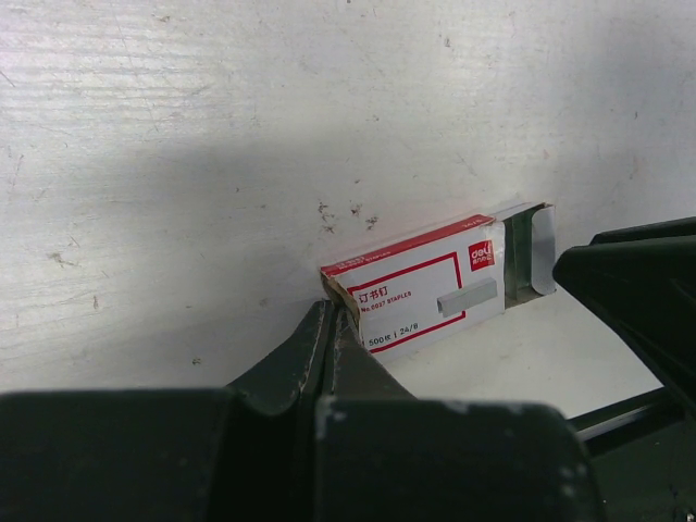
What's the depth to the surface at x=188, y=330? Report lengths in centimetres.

13.7 centimetres

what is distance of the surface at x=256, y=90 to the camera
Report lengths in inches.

5.0 inches

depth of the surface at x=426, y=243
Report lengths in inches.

5.9 inches

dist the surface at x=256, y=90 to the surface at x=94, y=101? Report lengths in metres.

0.043 metres

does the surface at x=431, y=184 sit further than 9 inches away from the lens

No

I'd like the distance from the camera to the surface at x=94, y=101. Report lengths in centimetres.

11.2 centimetres

